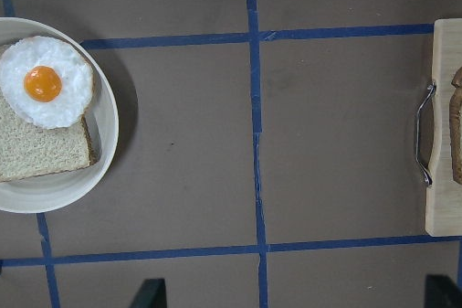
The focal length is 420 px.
In the wrist camera view, aligning the jaws with the fried egg at pixel (45, 78) takes a move of 22.1cm to the left and 8.2cm up.
Relative to the end effector, the plate at pixel (45, 192) falls on the left.
The remaining forward travel before the fingers are even with the plate at pixel (45, 192) is 28.8cm.
